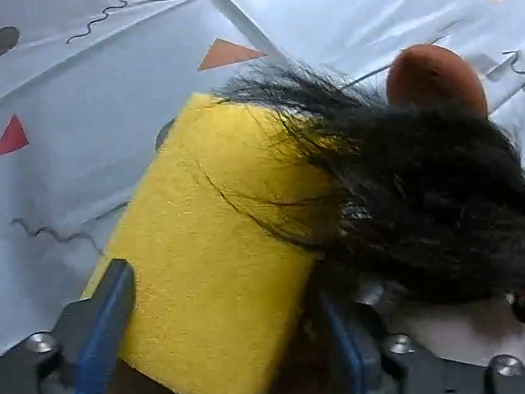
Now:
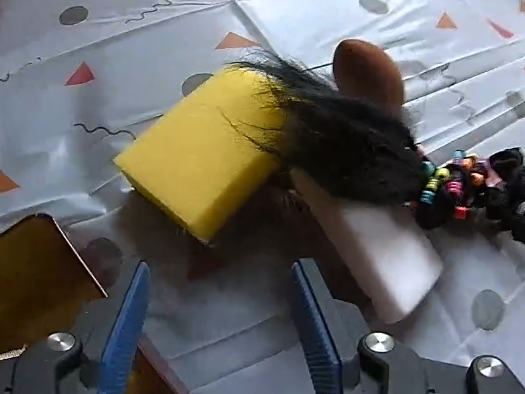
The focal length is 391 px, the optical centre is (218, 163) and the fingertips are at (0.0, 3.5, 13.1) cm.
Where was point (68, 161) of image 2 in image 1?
[10, 285]
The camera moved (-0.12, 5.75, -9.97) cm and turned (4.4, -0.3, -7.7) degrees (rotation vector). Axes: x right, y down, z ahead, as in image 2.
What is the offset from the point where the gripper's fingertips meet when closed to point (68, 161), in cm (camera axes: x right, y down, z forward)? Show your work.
In image 1: (10, 285)
Lens distortion: too large to triangulate
Estimated depth ≈ 25.3 cm
Right of the camera ≈ -10.3 cm
Down from the camera ≈ -0.1 cm
From the fingertips = (right, down, depth) − fingertips = (-10.3, -0.1, 25.3) − (0.0, 3.5, 13.1) = (-10.3, -3.6, 12.2) cm
Between the fingers? no
